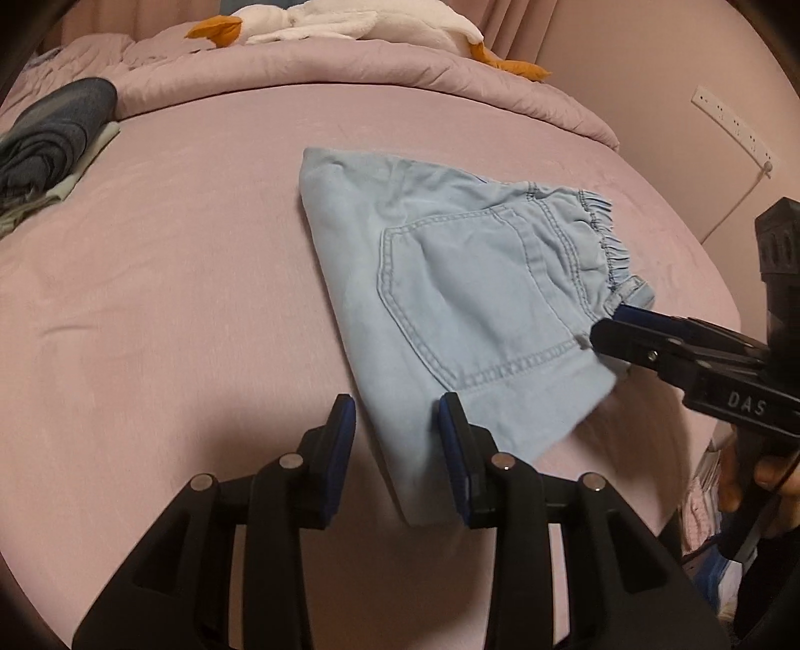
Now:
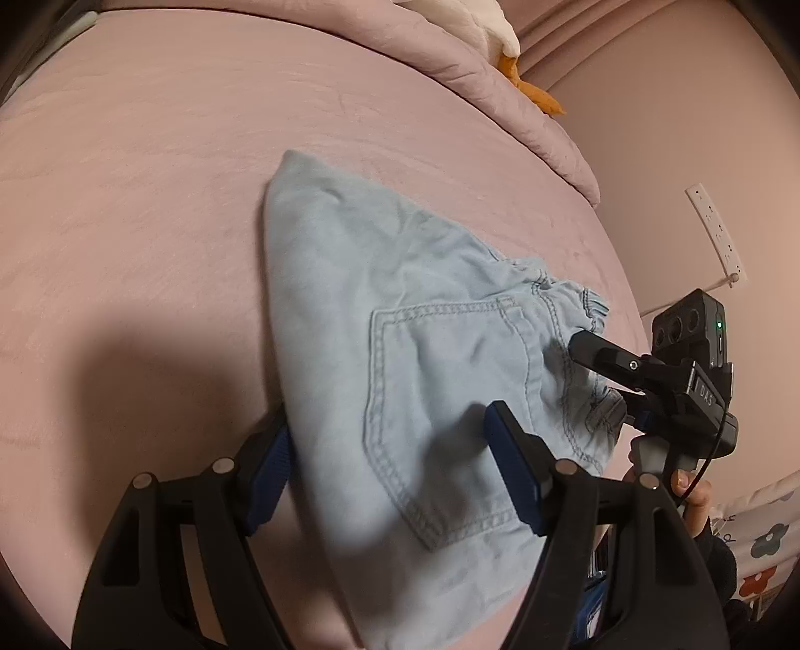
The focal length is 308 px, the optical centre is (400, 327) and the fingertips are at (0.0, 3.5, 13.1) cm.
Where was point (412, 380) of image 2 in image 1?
[420, 267]
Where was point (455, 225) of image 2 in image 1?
[440, 165]
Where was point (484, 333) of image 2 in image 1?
[477, 229]
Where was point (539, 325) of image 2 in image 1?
[531, 219]
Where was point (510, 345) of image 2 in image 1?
[502, 233]
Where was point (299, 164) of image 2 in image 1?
[313, 153]
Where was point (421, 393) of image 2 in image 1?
[429, 274]
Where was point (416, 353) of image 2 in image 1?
[421, 249]
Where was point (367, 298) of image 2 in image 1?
[377, 221]
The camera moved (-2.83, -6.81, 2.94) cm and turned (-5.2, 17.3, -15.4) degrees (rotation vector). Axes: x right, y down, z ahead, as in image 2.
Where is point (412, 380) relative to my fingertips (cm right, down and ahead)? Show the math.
In image 1: (420, 267)
Lens distortion: small
With the camera's turn undone = (420, 267) rotated by (5.2, -17.3, 15.4) degrees = (346, 231)
Parallax in y = 231 − 380 = -149 px
Pixels from centre = 231 − 327 = -96 px
Depth = (focal length × move down − pixels from centre × move ahead) / parallax = (308 × (-6.81) − (-96) × 2.94) / (-149) = (-2097.48 − (-282.24)) / (-149) = -1815.24 / (-149) = 12.2 cm
Right of the camera = (x − centre x) × depth / focal length = (412 − 400) × 12.2 / 308 = 0.5 cm
Down from the camera = (y − centre y) × depth / focal length = (380 − 327) × 12.2 / 308 = 2.1 cm
Offset = (right, down, depth) − fingertips = (0.5, 2.1, 12.2) − (0.0, 3.5, 13.1) = (0.5, -1.4, -0.9) cm
Between the fingers? maybe
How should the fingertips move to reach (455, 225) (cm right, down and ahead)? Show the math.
In image 1: (440, 165)
Lens distortion: too large to triangulate
Depth ≈ 15.5 cm
Right of the camera ≈ 2.9 cm
Down from the camera ≈ -5.4 cm
Offset = (right, down, depth) − fingertips = (2.9, -5.4, 15.5) − (0.0, 3.5, 13.1) = (2.9, -8.9, 2.4) cm
Between the fingers? no
